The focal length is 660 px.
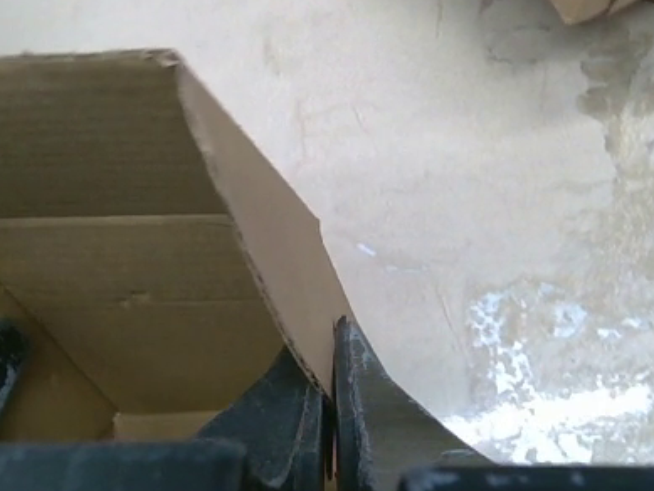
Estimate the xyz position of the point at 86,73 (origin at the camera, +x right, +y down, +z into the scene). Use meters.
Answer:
(-0.039, -0.028, 0.108)

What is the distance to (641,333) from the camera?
0.26 metres

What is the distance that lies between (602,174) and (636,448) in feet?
0.39

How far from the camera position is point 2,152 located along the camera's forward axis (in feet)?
0.43

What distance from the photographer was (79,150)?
0.13 meters

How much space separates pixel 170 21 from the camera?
1.160 ft

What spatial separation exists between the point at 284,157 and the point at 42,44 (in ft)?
0.51

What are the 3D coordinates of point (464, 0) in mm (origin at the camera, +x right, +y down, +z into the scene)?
(71, -125, 339)

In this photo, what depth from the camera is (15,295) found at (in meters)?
0.19

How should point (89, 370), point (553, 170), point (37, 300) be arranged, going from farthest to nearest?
point (553, 170) > point (89, 370) > point (37, 300)

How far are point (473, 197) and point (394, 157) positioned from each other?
1.61 inches

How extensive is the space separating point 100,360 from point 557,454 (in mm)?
169

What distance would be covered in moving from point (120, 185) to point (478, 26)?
24.4 centimetres

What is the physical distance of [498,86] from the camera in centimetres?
31.6

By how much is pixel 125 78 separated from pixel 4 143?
3.7 centimetres

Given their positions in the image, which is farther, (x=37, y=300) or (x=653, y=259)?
(x=653, y=259)

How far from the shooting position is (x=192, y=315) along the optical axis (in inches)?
7.48

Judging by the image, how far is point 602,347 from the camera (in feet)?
0.86

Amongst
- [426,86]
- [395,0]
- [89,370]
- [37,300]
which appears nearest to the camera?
[37,300]

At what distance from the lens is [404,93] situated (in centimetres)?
32.0

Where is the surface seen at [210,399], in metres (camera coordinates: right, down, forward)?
(-0.041, 0.055, 0.235)

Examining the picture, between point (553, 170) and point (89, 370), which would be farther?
point (553, 170)

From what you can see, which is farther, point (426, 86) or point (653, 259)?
point (426, 86)
